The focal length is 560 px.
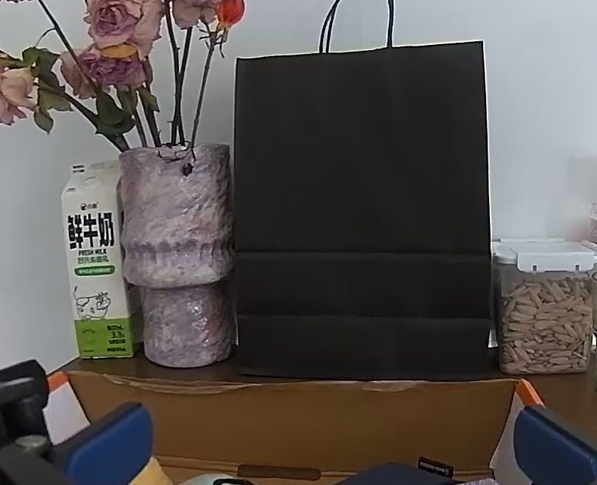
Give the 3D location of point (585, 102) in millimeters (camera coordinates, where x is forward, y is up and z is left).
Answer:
(559, 164, -322)

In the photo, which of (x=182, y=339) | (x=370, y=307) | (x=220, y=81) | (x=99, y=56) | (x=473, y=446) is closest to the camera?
(x=473, y=446)

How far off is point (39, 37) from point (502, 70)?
62.6 cm

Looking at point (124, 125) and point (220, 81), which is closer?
point (124, 125)

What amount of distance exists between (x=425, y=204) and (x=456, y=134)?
72mm

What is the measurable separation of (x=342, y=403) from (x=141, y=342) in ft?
1.28

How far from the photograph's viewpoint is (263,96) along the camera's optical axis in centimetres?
54.8

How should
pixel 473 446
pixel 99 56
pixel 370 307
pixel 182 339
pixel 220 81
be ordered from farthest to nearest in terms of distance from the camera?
pixel 220 81 → pixel 182 339 → pixel 370 307 → pixel 99 56 → pixel 473 446

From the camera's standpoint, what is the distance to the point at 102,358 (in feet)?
2.08

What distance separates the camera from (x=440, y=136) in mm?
497

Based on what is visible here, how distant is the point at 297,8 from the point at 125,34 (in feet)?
0.77

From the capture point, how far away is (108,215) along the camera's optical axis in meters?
0.62

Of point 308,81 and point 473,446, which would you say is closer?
point 473,446

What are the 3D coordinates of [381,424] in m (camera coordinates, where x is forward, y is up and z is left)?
(0.348, -0.119, -0.054)

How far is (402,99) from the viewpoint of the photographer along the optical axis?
1.676 feet

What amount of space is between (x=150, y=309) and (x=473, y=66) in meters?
0.42

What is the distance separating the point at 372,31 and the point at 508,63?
0.16 m

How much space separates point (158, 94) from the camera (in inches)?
22.98

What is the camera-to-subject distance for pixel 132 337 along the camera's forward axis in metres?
0.64

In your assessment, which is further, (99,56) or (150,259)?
(150,259)

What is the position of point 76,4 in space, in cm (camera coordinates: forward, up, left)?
(68.7, 33.6, 31.4)

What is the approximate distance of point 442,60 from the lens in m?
0.49

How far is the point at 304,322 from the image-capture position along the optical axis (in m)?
0.55
